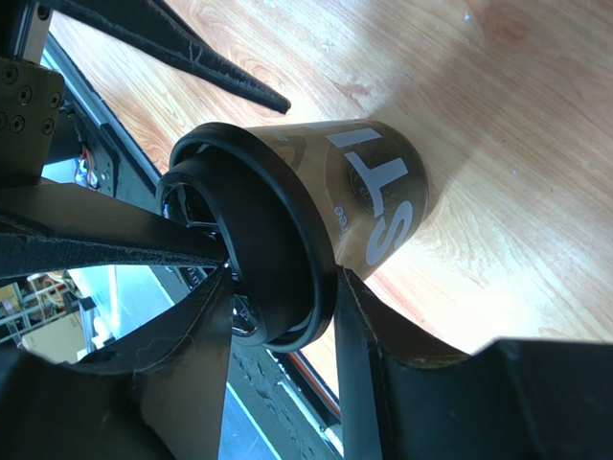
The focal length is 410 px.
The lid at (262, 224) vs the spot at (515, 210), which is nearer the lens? the lid at (262, 224)
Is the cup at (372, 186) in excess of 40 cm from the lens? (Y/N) N
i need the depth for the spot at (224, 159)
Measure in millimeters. 144 mm
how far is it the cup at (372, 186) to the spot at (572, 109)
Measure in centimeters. 7.5 cm
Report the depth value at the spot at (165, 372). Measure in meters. 0.063 m
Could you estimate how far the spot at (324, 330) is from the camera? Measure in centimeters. 15.1 cm
